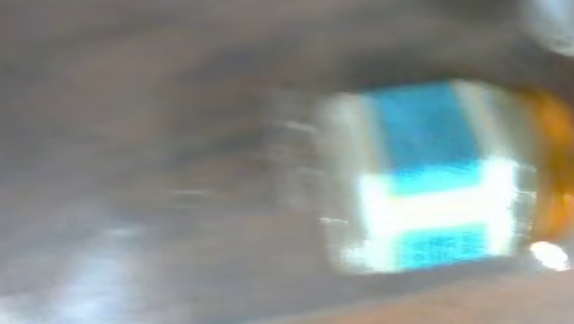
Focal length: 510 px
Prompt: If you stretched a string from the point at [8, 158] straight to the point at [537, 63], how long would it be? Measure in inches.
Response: 5.7 in

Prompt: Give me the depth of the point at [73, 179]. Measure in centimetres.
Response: 14.6 cm

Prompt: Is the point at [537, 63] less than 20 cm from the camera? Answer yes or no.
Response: Yes

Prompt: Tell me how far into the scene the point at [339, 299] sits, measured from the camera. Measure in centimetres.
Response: 15.8 cm

